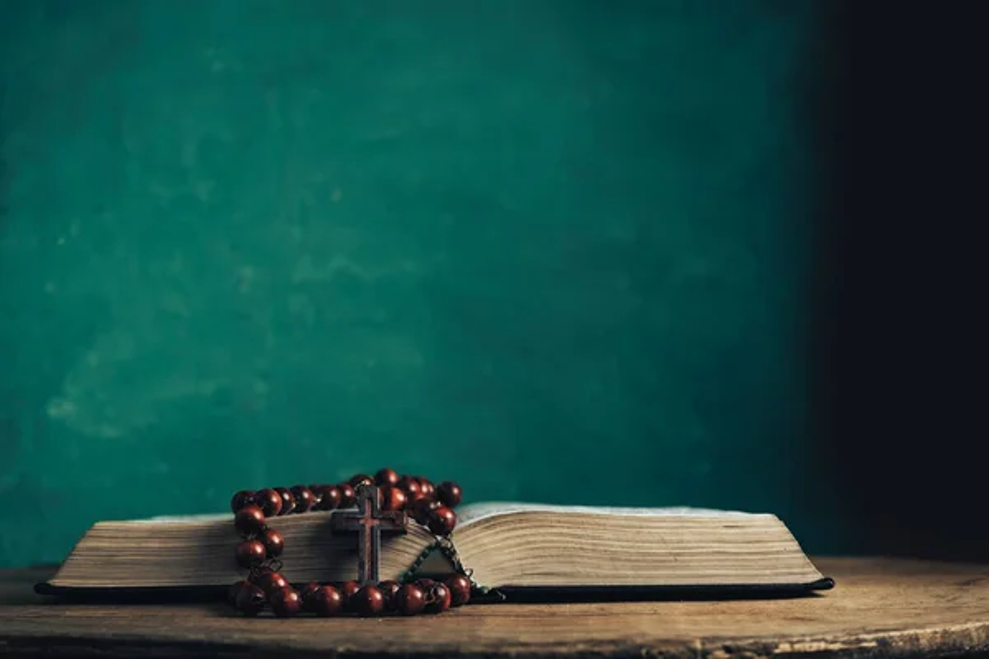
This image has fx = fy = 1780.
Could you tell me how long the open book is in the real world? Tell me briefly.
The estimated length of the open book is 303 mm.
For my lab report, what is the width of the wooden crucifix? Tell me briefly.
A grasp on the wooden crucifix requires a jaw opening of about 28 mm.
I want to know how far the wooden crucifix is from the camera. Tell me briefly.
From the viewpoint of this photo, the wooden crucifix is 679 mm away.
